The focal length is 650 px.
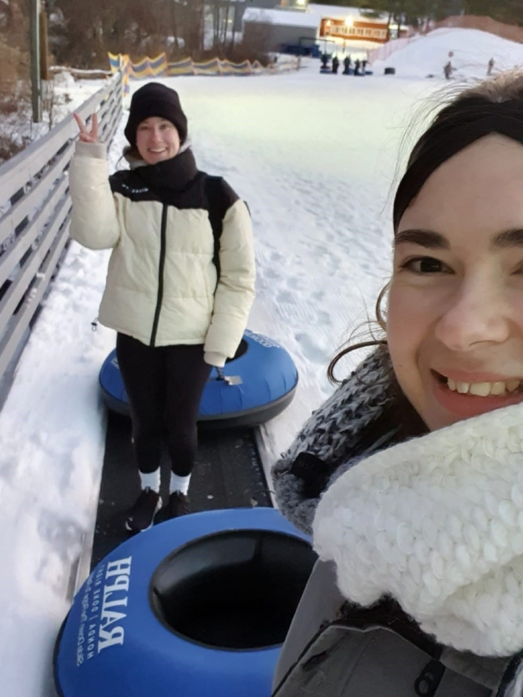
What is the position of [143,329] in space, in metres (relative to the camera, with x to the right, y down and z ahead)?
(-0.45, -0.07, 2.50)

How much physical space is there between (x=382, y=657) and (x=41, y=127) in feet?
35.1

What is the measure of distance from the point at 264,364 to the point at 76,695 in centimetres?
210

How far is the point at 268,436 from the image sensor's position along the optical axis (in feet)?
11.8

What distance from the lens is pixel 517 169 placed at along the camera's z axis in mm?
723

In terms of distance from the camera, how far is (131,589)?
210 cm

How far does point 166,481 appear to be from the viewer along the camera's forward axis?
130 inches

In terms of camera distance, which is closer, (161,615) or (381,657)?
(381,657)

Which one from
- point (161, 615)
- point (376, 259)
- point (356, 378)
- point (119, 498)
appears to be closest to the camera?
point (356, 378)

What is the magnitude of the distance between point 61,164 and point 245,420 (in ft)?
10.8

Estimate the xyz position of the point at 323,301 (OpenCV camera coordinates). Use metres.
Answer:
(0.51, -0.39, 5.41)

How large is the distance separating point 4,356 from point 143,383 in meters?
1.22

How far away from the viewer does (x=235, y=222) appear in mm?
2479

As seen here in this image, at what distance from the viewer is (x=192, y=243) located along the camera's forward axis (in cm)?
248

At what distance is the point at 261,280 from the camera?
19.4ft

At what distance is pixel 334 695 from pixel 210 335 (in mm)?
1867

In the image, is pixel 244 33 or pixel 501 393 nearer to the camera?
pixel 501 393

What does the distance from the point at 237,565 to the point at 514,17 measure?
197 feet

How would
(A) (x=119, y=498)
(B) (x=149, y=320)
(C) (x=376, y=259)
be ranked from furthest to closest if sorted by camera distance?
(C) (x=376, y=259)
(A) (x=119, y=498)
(B) (x=149, y=320)

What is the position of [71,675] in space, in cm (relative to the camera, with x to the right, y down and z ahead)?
(-56, 96, 194)

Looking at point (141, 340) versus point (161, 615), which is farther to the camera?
point (141, 340)

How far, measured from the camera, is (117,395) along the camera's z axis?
3541 millimetres

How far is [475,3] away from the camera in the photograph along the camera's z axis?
5751 cm
